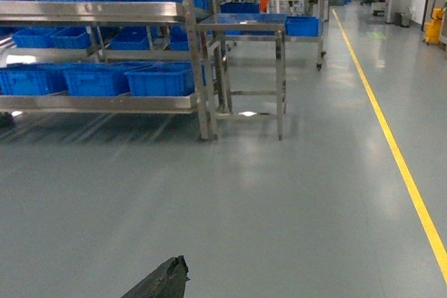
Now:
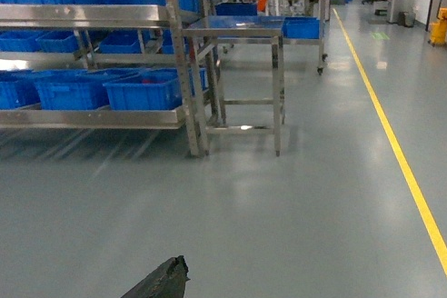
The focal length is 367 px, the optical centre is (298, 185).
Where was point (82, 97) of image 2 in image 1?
[105, 85]
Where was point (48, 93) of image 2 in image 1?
[75, 81]
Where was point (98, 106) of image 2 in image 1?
[119, 93]
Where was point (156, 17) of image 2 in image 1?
[174, 13]
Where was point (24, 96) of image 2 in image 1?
[52, 84]
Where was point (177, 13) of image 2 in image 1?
[192, 9]
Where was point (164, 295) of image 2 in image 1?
on the gripper
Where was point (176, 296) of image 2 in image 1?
on the gripper
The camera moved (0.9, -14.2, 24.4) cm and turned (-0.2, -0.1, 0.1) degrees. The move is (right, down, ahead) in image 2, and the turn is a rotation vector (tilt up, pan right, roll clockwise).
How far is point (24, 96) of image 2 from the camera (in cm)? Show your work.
Match in image 1: (52, 84)
Lens distortion: small
With the camera's turn undone = (52, 84) rotated by (0.2, 0.1, -0.1) degrees = (53, 83)
Parallax in x = 53 - 24 = 29 px
Pixels from centre = 53 - 298 = -245 px
Depth = (focal length * move right - pixels from centre * move ahead) / parallax = (367 * 0.9 - (-245) * 24.4) / 29 = (330.3 - (-5978)) / 29 = 6308.3 / 29 = 217.5 cm
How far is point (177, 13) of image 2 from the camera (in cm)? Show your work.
Match in image 1: (192, 9)
Lens distortion: small
With the camera's turn undone = (192, 9) rotated by (0.2, 0.1, -0.1) degrees = (192, 8)
Parallax in x = 192 - 177 = 15 px
Pixels from centre = 192 - 298 = -106 px
Depth = (focal length * move right - pixels from centre * move ahead) / parallax = (367 * 0.9 - (-106) * 24.4) / 15 = (330.3 - (-2586.4)) / 15 = 2916.7 / 15 = 194.4 cm
